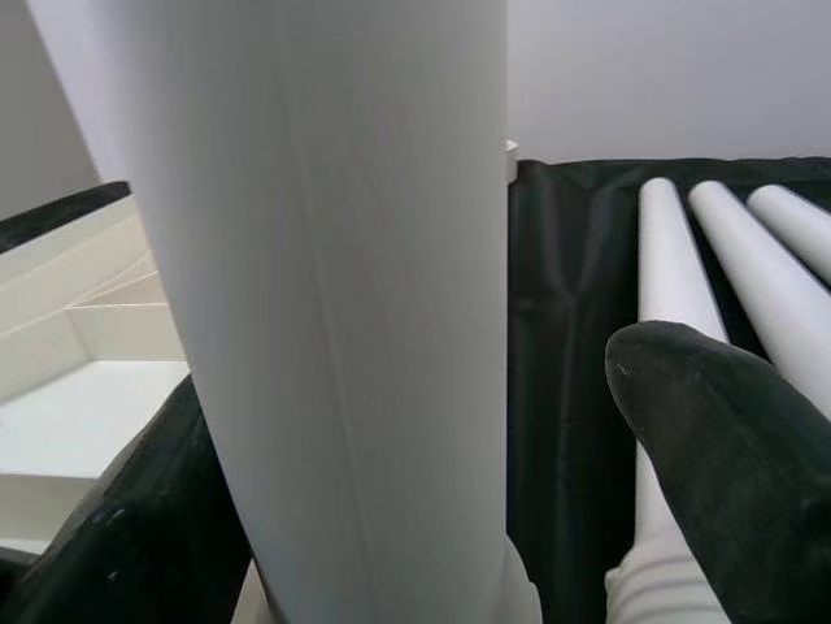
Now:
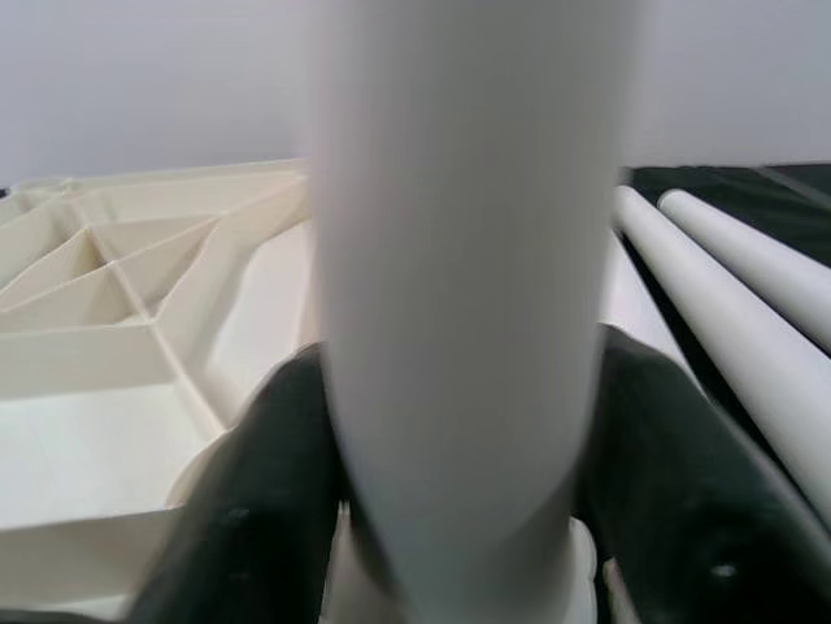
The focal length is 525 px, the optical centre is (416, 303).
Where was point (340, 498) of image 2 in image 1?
on the gripper
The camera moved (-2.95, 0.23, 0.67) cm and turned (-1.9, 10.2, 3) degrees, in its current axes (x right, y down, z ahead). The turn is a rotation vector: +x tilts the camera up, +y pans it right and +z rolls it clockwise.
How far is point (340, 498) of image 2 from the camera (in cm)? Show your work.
In image 1: it moves with the camera, so can't triangulate
Depth by eye ≈ 6.7 cm
